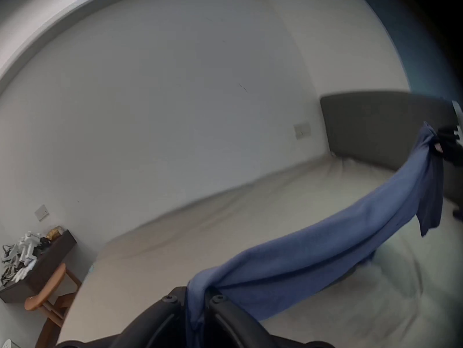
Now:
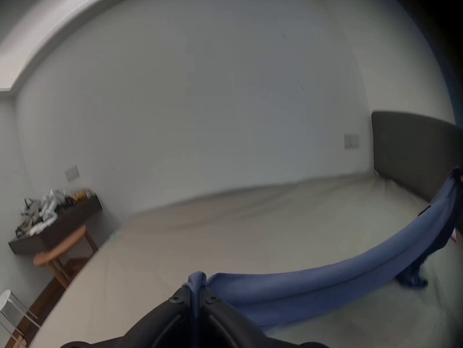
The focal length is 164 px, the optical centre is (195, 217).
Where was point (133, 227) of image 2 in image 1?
[109, 256]
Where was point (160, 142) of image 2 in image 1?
[118, 169]
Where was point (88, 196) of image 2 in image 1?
[61, 232]
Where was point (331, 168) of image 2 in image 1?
[287, 159]
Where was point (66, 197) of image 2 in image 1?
[41, 238]
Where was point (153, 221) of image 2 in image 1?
[126, 246]
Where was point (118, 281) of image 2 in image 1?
[105, 310]
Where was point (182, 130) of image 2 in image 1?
[136, 154]
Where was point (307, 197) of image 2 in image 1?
[266, 194]
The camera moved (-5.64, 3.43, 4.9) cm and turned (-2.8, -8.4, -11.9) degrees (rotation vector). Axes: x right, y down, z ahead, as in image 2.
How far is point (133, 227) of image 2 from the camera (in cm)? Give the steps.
Match in image 1: (109, 256)
Lens distortion: too large to triangulate
Estimated depth ≈ 97.9 cm
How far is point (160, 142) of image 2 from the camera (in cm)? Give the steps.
Match in image 1: (118, 169)
Lens distortion: too large to triangulate
Estimated depth ≈ 96.3 cm
